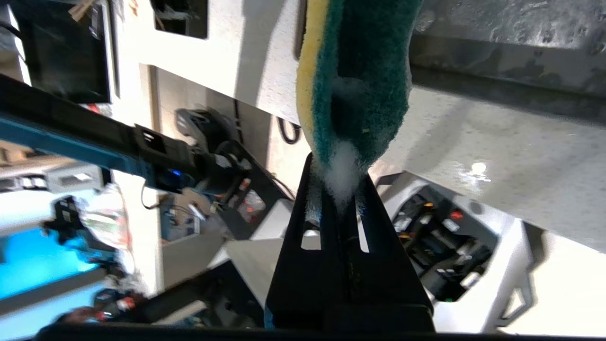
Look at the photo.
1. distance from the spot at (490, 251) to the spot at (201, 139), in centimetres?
173
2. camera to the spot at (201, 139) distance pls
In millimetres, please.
2037
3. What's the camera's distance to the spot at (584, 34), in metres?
0.39
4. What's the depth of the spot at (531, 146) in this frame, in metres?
0.28
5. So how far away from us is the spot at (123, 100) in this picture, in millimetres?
1189
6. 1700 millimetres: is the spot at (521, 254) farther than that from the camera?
no
